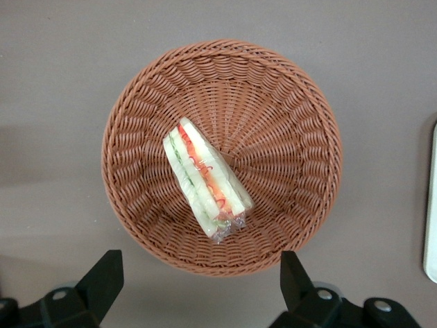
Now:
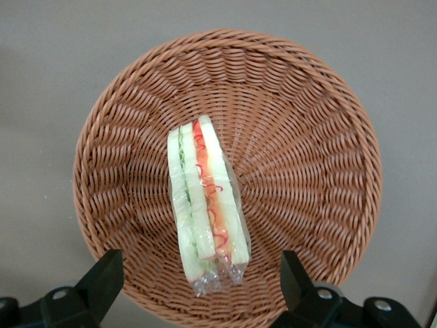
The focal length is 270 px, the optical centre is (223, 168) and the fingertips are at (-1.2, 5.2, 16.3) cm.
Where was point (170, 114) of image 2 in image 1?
[160, 126]
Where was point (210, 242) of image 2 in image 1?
[213, 206]
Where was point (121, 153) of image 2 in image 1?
[135, 169]
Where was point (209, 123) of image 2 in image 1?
[188, 122]
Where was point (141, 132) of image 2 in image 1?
[143, 148]
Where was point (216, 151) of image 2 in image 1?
[199, 142]
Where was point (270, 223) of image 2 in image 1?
[265, 179]
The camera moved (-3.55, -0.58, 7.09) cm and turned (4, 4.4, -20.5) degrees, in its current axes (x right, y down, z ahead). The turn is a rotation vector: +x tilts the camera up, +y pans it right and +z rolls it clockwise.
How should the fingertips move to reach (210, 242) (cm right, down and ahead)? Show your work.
In image 1: (213, 206)
Lens distortion: small
With the camera's turn undone = (213, 206) rotated by (-4, -4.4, 20.5) degrees = (176, 216)
Shift in x = 176 - 210 = -34 px
Pixels from centre = 176 - 223 = -47 px
Depth = (focal length · move right - pixels from centre · move ahead) / shift = (270 · (-3.55) - (-47) · 7.09) / (-34) = (-958.5 - (-333.23)) / (-34) = -625.27 / (-34) = 18.4 cm
Right of the camera = (x - centre x) · depth / focal length = (210 - 223) · 18.4 / 270 = -0.9 cm
Down from the camera = (y - centre y) · depth / focal length = (242 - 168) · 18.4 / 270 = 5.0 cm
Offset = (right, down, depth) - fingertips = (-0.9, 5.0, 18.4) - (-1.2, 5.2, 16.3) = (0.3, -0.2, 2.1) cm
Would closing now pinch that exact spot? no
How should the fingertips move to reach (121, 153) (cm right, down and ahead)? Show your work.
In image 1: (135, 169)
Lens distortion: small
With the camera's turn undone = (135, 169) rotated by (-4, -4.4, 20.5) degrees = (114, 152)
Shift in x = 114 - 121 = -7 px, too small to triangulate
Depth by eye ≈ 28.2 cm
Right of the camera ≈ -10.8 cm
Down from the camera ≈ -1.6 cm
Offset = (right, down, depth) - fingertips = (-10.8, -1.6, 28.2) - (-1.2, 5.2, 16.3) = (-9.6, -6.8, 11.9) cm
Would closing now pinch that exact spot? no
